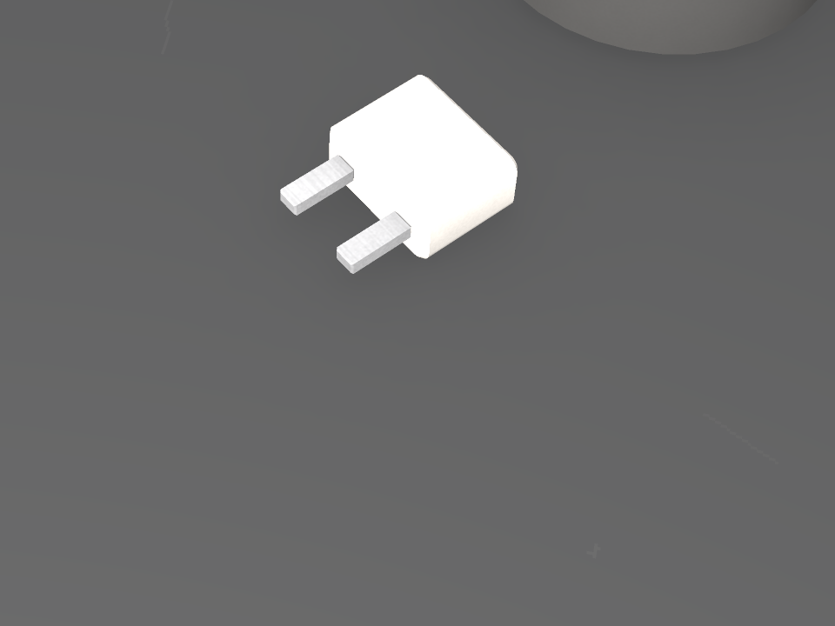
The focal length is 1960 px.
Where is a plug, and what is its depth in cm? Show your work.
Location: (410, 173)
Endpoints: (341, 121), (455, 239)
Size in pixels = √((455 − 341)² + (239 − 121)²) = 164 px
Real size ≈ 4.0 cm
Depth = focal length × real size / size in pixels = 1960 × 4.0 / 164 = 47.8 cm
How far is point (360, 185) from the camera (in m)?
0.482
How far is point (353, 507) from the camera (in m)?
0.439
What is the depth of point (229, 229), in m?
0.481
